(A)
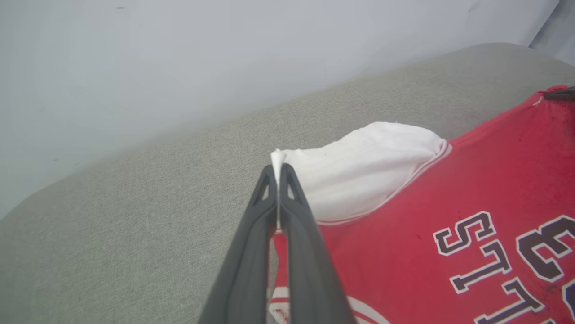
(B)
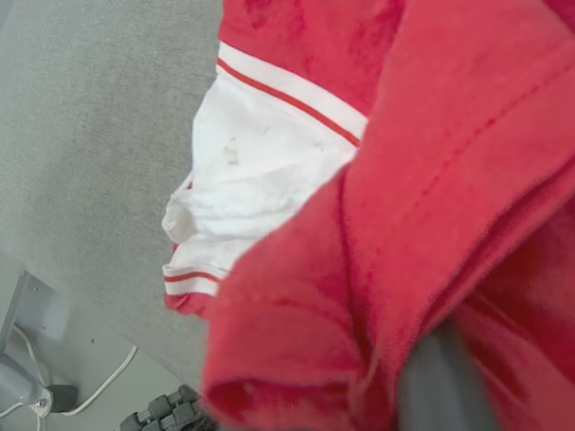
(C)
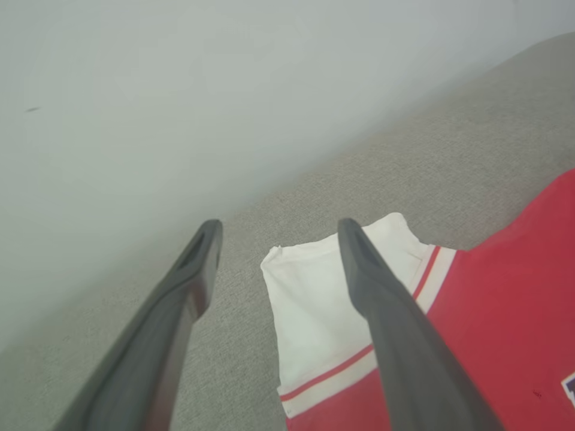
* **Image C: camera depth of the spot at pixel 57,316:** 331 mm.
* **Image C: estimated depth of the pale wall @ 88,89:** 336 mm.
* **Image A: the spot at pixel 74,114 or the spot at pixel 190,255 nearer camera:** The spot at pixel 190,255.
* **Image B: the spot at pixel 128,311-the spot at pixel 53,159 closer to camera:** The spot at pixel 128,311.
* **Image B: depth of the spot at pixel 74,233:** 368 mm.
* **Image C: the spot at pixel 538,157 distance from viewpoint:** 285 mm.
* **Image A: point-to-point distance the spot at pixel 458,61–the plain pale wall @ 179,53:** 558 mm.
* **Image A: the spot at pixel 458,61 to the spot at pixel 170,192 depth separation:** 165 mm.
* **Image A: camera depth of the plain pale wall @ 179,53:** 411 mm.
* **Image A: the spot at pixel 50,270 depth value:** 228 mm.
